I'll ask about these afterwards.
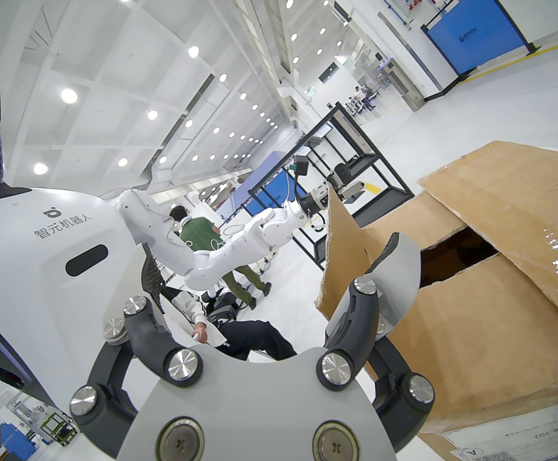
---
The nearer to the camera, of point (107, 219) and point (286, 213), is point (107, 219).
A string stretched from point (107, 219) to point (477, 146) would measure 241.1 centimetres.
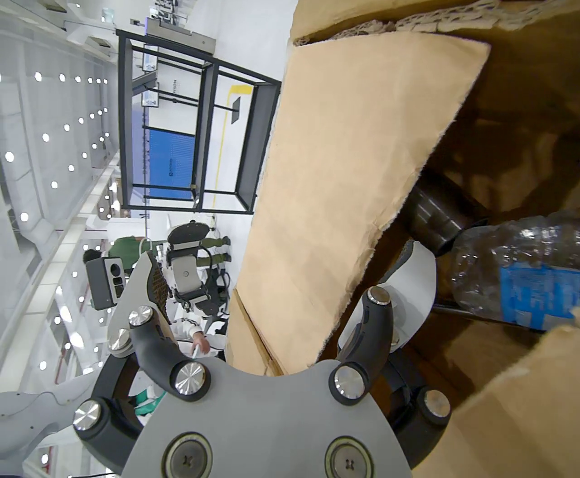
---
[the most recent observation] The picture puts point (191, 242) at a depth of 32.8 centimetres.
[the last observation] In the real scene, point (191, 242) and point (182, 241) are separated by 1.3 centimetres, point to point.
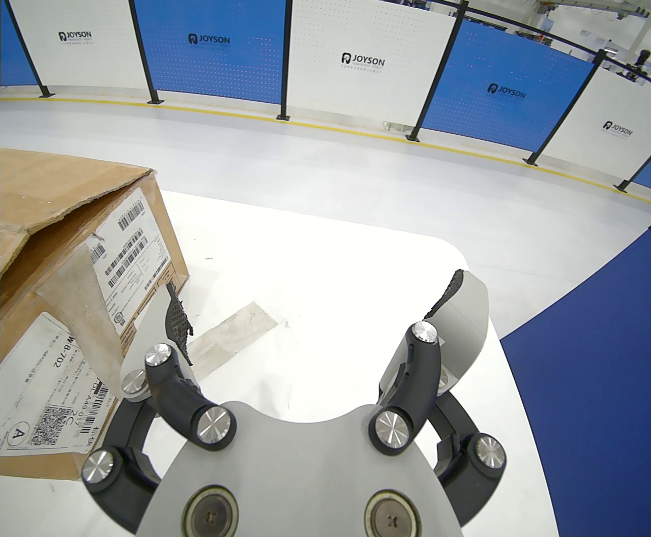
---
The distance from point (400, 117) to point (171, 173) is 225.9 centimetres.
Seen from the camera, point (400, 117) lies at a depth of 248.8 centimetres.
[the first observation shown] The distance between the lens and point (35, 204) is 28.6 centimetres.
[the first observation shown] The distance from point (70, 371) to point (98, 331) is 5.4 centimetres.
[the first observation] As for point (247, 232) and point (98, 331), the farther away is point (247, 232).
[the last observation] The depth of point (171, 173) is 164.4 centimetres.
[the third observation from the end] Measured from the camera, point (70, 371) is 24.9 centimetres away.
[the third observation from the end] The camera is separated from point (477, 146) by 155.0 centimetres.
